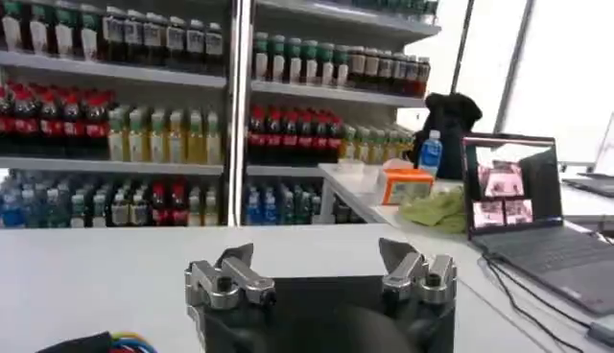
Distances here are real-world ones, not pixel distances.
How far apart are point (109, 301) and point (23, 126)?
1.101m

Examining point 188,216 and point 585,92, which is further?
point 585,92

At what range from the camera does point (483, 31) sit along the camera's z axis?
215.4 centimetres

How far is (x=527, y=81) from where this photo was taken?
7.459 feet

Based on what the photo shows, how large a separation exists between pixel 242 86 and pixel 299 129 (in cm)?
34.8

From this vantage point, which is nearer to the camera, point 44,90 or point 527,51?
point 44,90

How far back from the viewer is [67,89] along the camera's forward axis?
129.4 cm

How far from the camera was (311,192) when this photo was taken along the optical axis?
1.558 metres

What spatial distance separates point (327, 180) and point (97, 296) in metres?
0.945

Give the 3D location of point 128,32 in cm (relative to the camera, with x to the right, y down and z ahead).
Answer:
(-67.2, -55.2, 115.5)

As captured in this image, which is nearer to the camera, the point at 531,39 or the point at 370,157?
the point at 370,157

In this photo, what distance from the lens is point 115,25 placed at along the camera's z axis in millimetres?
1139

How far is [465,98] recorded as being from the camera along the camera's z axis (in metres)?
1.395

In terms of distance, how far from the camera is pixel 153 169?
49.16 inches

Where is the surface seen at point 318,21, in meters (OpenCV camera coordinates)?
(0.038, -0.760, 1.495)

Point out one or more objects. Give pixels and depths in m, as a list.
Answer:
- laptop (538, 230): 0.777 m

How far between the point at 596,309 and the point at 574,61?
97.65 inches

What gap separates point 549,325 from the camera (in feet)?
1.481
